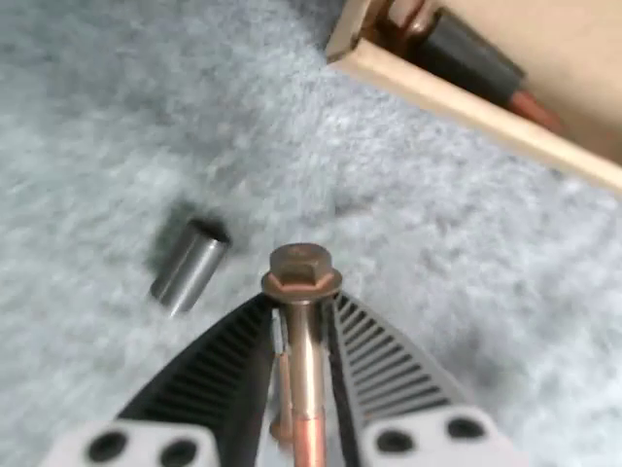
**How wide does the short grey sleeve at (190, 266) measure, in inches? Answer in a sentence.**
In reality, the short grey sleeve at (190, 266) is 0.7 in wide.

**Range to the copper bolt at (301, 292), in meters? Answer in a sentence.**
The copper bolt at (301, 292) sits 0.118 m from the camera.

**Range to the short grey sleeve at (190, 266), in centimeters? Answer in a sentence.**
In camera coordinates, the short grey sleeve at (190, 266) has a depth of 15.7 cm.

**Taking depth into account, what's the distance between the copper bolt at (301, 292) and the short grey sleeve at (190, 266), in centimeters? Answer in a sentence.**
The estimated distance from the short grey sleeve at (190, 266) to the copper bolt at (301, 292) is 5.6 cm.

